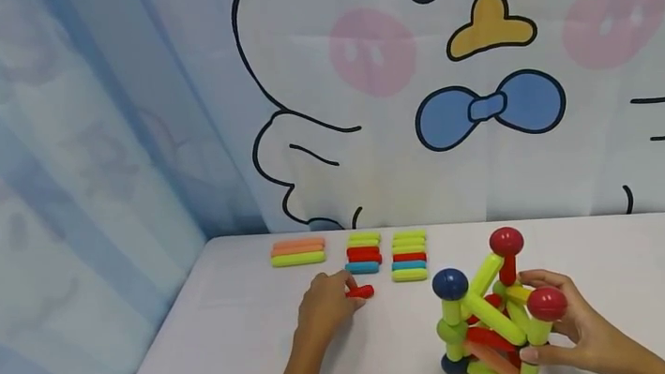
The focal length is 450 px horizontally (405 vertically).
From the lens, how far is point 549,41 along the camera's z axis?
57.1 cm

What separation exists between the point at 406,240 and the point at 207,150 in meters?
0.355

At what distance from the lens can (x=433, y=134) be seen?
64.0 cm

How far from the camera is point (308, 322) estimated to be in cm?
53.7

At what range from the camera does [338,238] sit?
0.756m

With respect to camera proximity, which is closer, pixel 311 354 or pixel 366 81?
pixel 311 354

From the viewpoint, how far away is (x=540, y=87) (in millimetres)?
612

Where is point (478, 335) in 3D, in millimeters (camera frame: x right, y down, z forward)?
(154, 174, 453)

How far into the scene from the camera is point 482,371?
19.29 inches

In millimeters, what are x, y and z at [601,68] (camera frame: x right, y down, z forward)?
(345, -168, 569)

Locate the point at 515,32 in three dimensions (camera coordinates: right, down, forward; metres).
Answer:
(0.232, -0.216, 0.581)

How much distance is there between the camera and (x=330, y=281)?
601 millimetres

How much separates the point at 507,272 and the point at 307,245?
376 millimetres

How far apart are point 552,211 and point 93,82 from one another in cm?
68.5

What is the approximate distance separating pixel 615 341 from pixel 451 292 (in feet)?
0.549

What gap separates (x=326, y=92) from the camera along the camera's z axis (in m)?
0.654

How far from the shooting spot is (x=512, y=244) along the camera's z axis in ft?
1.454

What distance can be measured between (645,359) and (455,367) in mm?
208

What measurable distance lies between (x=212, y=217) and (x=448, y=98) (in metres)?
0.494
